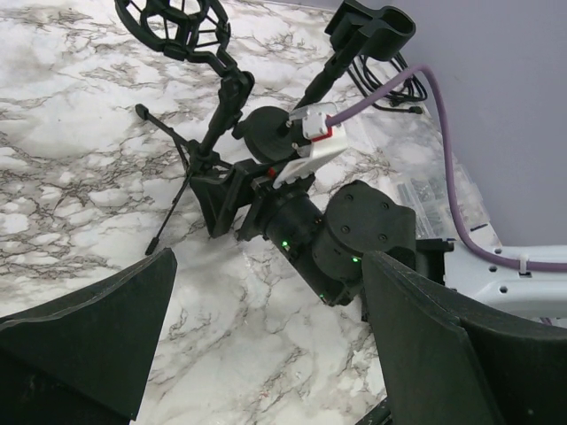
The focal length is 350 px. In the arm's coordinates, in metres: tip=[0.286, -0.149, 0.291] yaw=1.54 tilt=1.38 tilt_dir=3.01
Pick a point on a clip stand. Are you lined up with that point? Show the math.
Clip stand: pixel (363, 30)
Going straight down, the gripper lands at: (158, 339)
Error right in the image ≈ 0.109 m
Error up in the image ≈ 0.268 m
Image right, in the arm's axes = (cos(yaw), sin(yaw)) = (cos(1.54), sin(1.54)) = (0.031, 1.000)
Image up, in the arm's axes = (-sin(yaw), cos(yaw)) = (-1.000, 0.031)
Move = error right × image right + error up × image up = 0.109 × (0.031, 1.000) + 0.268 × (-1.000, 0.031) = (-0.265, 0.117) m
New position = tip + move = (0.286, -0.149) + (-0.265, 0.117) = (0.021, -0.032) m
Distance to move = √((-0.265)² + 0.117²) = 0.290 m
Lined up (within 0.02 m)? 0.290 ≥ 0.02, so no
